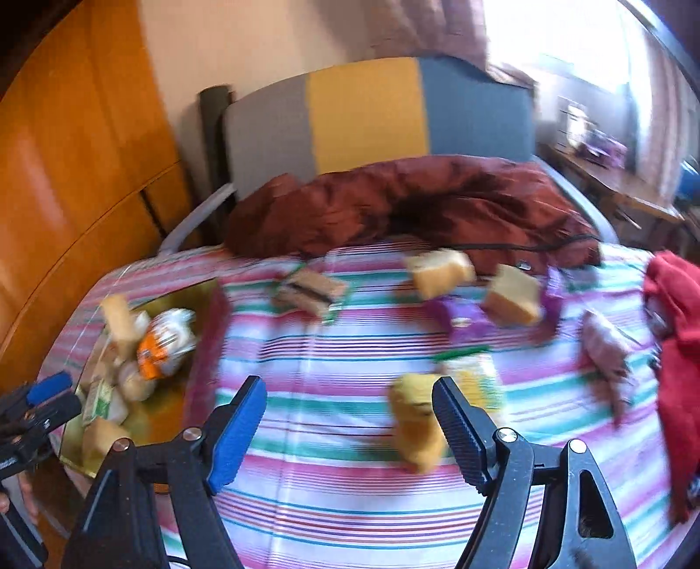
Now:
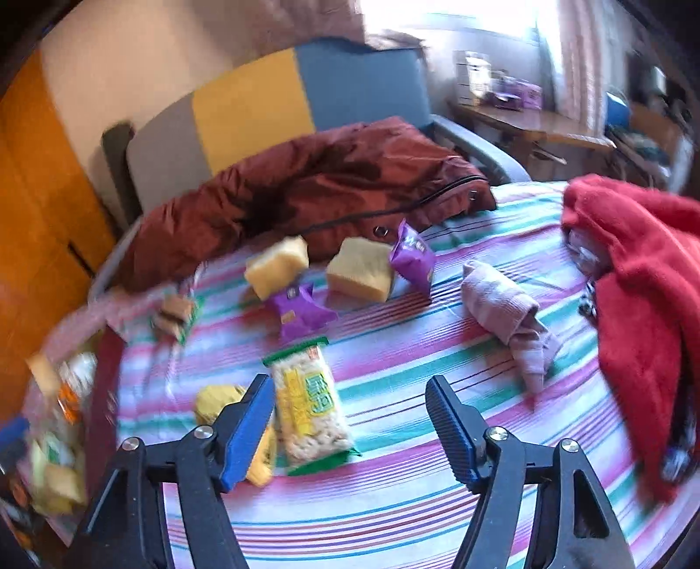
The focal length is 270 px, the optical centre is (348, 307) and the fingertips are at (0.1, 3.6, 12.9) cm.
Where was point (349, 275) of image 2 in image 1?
[512, 298]
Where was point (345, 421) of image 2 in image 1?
[509, 418]
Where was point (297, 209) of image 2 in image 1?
[453, 224]
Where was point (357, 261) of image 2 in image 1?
[516, 288]
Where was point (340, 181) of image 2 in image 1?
[495, 211]
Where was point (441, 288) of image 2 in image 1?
[564, 323]
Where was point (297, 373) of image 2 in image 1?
[471, 373]
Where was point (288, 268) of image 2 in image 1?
[456, 278]
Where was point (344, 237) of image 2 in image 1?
[496, 262]
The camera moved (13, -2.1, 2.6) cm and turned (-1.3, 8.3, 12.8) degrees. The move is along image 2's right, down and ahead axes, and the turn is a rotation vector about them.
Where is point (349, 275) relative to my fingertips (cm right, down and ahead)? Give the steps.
Match in image 1: (512, 298)
Lens distortion: too large to triangulate
Estimated depth ≈ 25.1 cm
Right of the camera = (x - centre x) · depth / focal length = (349 - 348) · 25.1 / 270 = 0.1 cm
Down from the camera = (y - centre y) · depth / focal length = (275 - 307) · 25.1 / 270 = -3.0 cm
From the fingertips = (right, down, depth) - fingertips = (0.1, -3.0, 25.1) - (0.1, 3.6, 12.9) = (0.0, -6.6, 12.2) cm
If I closed now, would that point be between the fingertips? no
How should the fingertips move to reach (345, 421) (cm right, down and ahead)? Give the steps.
Match in image 1: (509, 418)
Lens distortion: too large to triangulate
Estimated depth ≈ 18.0 cm
Right of the camera ≈ -0.2 cm
Down from the camera ≈ 8.1 cm
From the fingertips = (right, down, depth) - fingertips = (-0.2, 8.1, 18.0) - (0.1, 3.6, 12.9) = (-0.3, 4.5, 5.1) cm
If I closed now, would that point be between the fingertips? no
